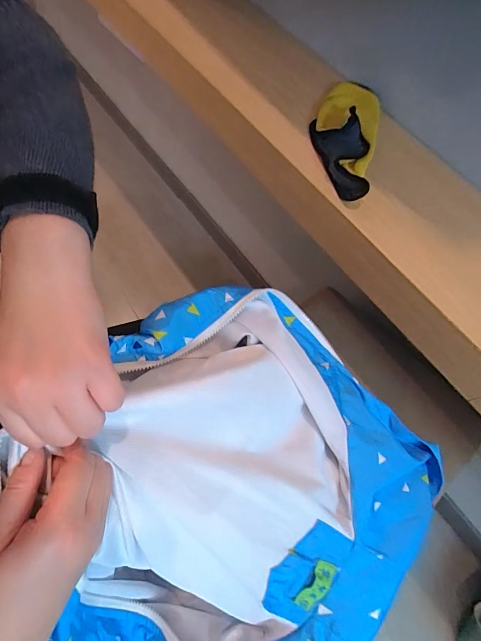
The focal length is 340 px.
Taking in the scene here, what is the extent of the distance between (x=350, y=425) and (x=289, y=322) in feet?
0.398

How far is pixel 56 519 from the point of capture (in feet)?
0.598

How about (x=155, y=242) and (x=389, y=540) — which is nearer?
(x=389, y=540)

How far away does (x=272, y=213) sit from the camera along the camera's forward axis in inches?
40.13

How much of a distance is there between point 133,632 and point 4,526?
0.780 feet

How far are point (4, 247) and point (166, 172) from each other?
3.684 ft

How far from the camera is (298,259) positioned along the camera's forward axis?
103.9cm

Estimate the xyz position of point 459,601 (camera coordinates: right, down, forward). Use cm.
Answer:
(52.3, 68.4, 84.0)

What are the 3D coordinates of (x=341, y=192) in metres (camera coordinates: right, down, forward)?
(0.133, -0.174, 0.489)

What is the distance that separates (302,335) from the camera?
1.242 feet

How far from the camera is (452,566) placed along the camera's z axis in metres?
0.884

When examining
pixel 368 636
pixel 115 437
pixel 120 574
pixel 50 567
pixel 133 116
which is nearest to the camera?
pixel 50 567

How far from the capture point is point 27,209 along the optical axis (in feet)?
0.626

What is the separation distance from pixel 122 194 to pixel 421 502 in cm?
123.2

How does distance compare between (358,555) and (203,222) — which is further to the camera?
(203,222)

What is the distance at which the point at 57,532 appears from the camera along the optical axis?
18.0 centimetres

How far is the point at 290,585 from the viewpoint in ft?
0.918

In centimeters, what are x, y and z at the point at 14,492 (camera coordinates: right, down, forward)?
(-14.0, 10.6, 19.2)

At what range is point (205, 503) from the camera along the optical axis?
26.8cm

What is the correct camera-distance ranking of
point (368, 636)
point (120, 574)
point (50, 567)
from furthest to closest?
point (120, 574) > point (368, 636) > point (50, 567)

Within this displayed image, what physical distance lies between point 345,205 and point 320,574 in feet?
1.406

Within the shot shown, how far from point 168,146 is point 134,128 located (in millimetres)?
152

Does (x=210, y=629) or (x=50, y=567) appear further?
(x=210, y=629)
